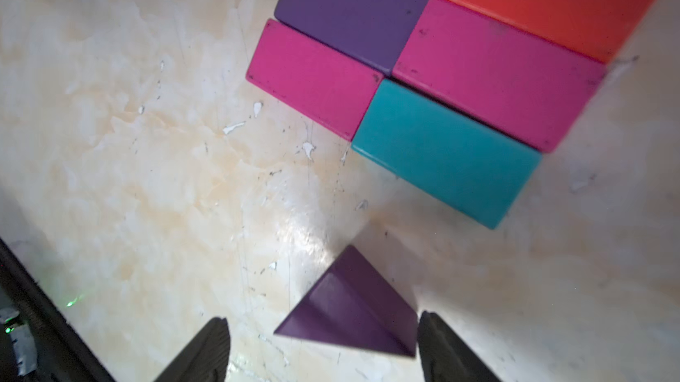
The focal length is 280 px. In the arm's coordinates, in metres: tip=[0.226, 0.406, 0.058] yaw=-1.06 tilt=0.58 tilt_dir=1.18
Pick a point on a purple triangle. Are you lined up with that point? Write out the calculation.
Purple triangle: at (351, 311)
Going straight down, the gripper lands at: (335, 314)
Error right in the image ≈ 0.007 m
Error up in the image ≈ 0.002 m
Image right, in the arm's axes = (cos(yaw), sin(yaw)) = (cos(-1.06), sin(-1.06)) = (0.489, -0.872)
Image up, in the arm's axes = (-sin(yaw), cos(yaw)) = (0.872, 0.489)
Move = error right · image right + error up · image up = 0.007 · (0.489, -0.872) + 0.002 · (0.872, 0.489) = (0.005, -0.005) m
New position = tip + move = (0.226, 0.406) + (0.005, -0.005) = (0.231, 0.401) m
Distance to move = √(0.005² + (-0.005)²) = 0.007 m
Lined up (within 0.02 m)? 0.007 < 0.02, so yes
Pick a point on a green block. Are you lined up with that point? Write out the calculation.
Green block: at (464, 163)
Going straight down, the gripper lands at: (335, 314)
Error right in the image ≈ 0.045 m
Error up in the image ≈ 0.054 m
Image right, in the arm's axes = (cos(yaw), sin(yaw)) = (cos(-1.06), sin(-1.06)) = (0.489, -0.872)
Image up, in the arm's axes = (-sin(yaw), cos(yaw)) = (0.872, 0.489)
Move = error right · image right + error up · image up = 0.045 · (0.489, -0.872) + 0.054 · (0.872, 0.489) = (0.069, -0.013) m
New position = tip + move = (0.226, 0.406) + (0.069, -0.013) = (0.295, 0.393) m
Distance to move = √(0.069² + (-0.013)²) = 0.070 m
Lined up (within 0.02 m)? 0.070 ≥ 0.02, so no
